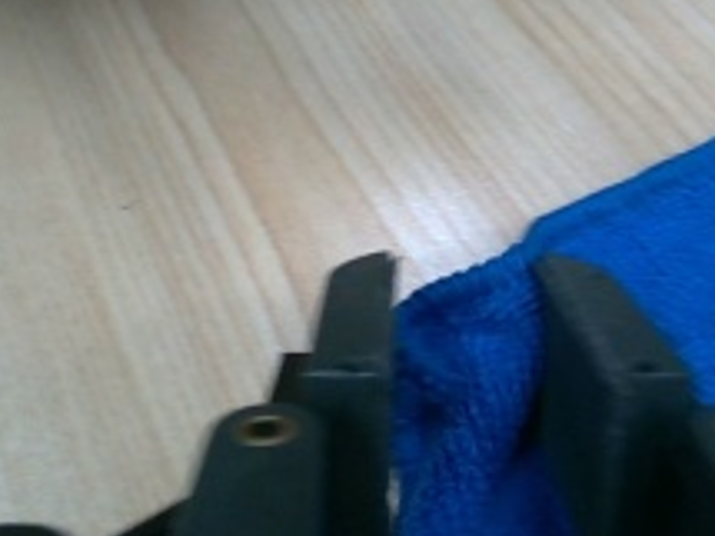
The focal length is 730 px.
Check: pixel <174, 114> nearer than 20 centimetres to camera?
Yes.

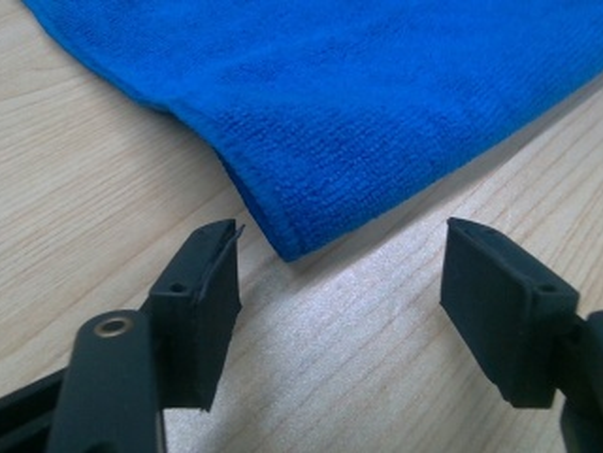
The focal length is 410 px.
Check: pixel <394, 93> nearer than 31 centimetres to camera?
Yes.

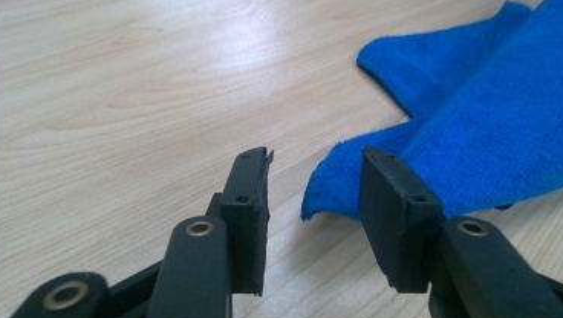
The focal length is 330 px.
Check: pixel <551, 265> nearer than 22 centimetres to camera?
Yes.

